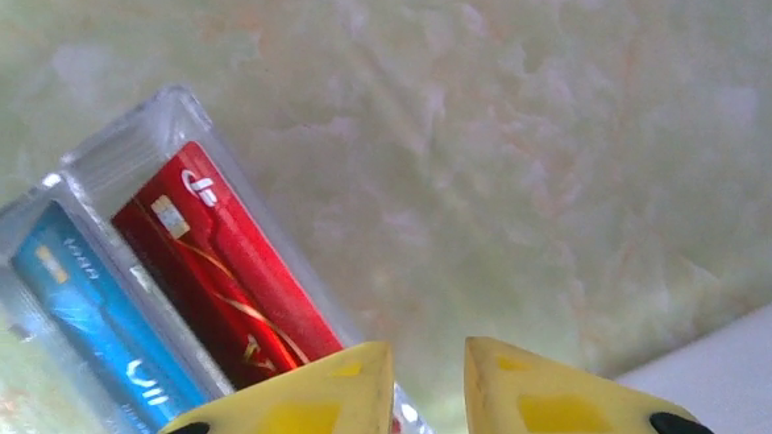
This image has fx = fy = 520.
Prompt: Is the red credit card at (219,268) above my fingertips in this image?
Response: Yes

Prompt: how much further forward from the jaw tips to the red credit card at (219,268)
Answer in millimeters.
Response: 36 mm

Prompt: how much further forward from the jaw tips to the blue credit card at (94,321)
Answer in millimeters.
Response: 37 mm

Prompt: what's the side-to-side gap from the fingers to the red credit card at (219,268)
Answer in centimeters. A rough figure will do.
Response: Left: 5 cm

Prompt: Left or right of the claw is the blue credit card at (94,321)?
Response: Left

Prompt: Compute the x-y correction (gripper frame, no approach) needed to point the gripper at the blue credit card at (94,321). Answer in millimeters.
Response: Left: 89 mm, then down: 23 mm

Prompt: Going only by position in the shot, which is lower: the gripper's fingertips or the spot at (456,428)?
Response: The spot at (456,428)

